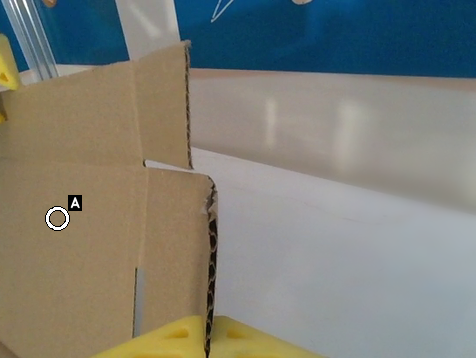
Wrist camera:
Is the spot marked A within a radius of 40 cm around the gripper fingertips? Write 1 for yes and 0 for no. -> 1
